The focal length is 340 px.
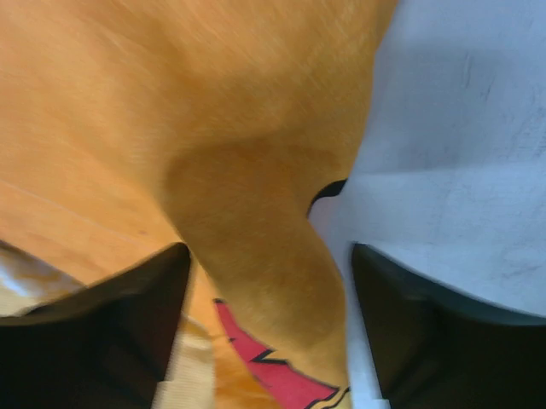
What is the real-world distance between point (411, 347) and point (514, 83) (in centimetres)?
11.8

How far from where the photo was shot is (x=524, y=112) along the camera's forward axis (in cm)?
14.0

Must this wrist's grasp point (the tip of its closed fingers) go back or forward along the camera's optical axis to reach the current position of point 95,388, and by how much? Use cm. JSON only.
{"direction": "back", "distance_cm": 8.0}

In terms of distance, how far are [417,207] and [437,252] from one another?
0.03 m

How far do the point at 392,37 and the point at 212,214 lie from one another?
103 mm

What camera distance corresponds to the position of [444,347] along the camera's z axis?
0.07 metres

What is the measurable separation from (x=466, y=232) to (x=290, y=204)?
0.10m

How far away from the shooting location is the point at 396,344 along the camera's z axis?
3.74 inches

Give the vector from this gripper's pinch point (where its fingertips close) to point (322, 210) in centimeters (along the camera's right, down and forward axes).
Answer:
(3.1, -1.5, 3.3)

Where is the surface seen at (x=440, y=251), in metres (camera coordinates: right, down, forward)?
(0.095, 0.027, 0.187)

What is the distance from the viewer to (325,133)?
0.491 ft

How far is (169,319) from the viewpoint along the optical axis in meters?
0.12

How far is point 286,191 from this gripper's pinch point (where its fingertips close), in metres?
0.03

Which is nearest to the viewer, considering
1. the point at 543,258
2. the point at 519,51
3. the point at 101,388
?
the point at 101,388

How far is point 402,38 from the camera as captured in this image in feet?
0.43

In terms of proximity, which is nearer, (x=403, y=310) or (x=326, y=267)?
(x=403, y=310)

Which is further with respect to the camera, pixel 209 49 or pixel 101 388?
pixel 209 49

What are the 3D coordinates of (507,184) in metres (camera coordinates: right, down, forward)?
(0.113, -0.009, 0.159)

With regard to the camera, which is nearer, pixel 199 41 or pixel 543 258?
pixel 199 41

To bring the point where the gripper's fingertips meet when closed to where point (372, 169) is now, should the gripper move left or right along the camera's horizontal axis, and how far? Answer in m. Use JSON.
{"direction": "right", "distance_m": 0.053}

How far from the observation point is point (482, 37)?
12.8 centimetres

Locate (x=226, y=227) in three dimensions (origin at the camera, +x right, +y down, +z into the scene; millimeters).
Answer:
(-19, 11, 145)

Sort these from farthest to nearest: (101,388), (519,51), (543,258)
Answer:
1. (543,258)
2. (519,51)
3. (101,388)

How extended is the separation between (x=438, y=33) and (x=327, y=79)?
0.05 m

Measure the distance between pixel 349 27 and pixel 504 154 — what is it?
0.09 m

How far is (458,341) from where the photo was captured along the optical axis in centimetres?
6.4

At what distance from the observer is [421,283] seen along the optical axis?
0.305ft
